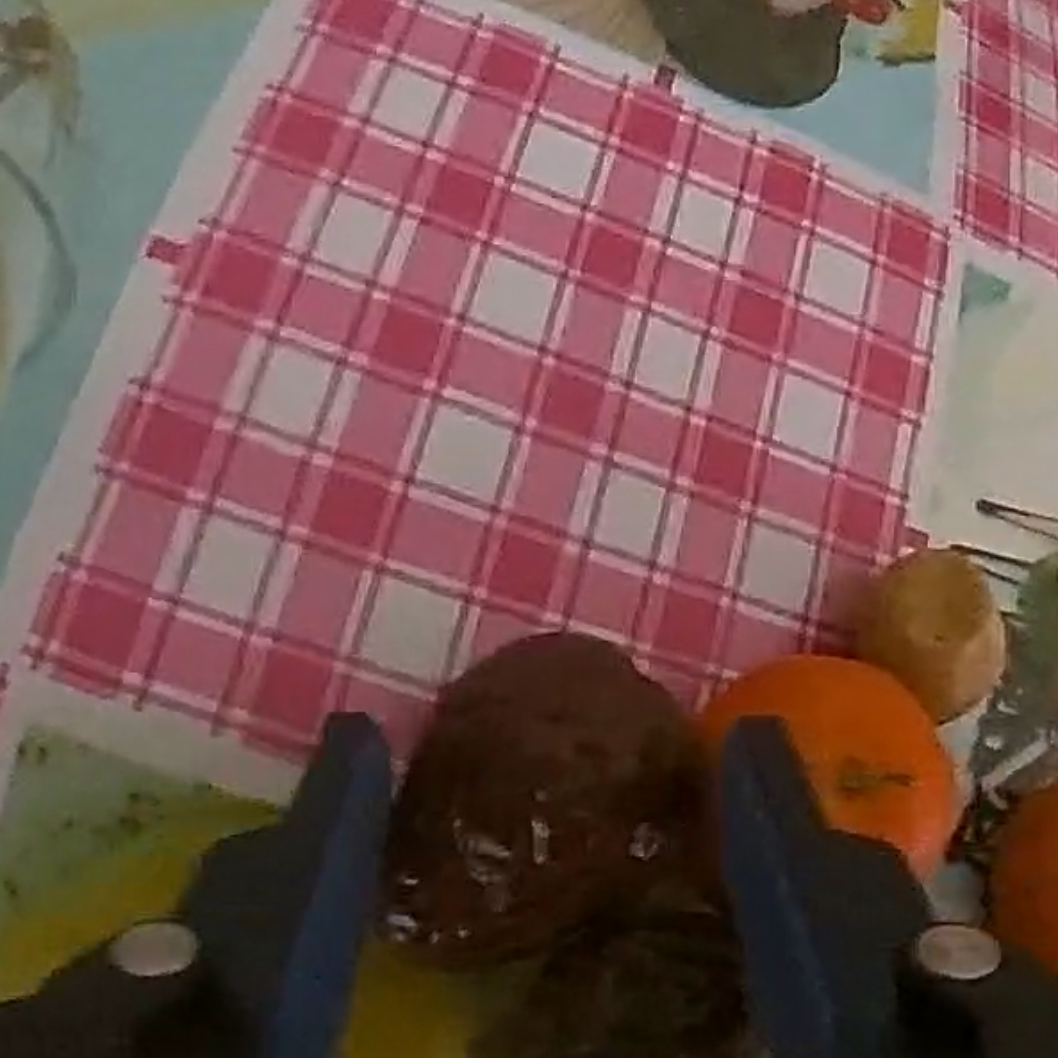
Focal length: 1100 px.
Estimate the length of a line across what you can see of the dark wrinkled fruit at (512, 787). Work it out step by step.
Physical size ~ 3.2 cm
Opposite edges: (445, 689), (598, 913)
Size in the image = sqrt((598 - 445)**2 + (913 - 689)**2) = 271 px
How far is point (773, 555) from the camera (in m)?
0.17
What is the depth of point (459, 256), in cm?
16.6
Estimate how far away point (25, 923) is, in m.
0.12
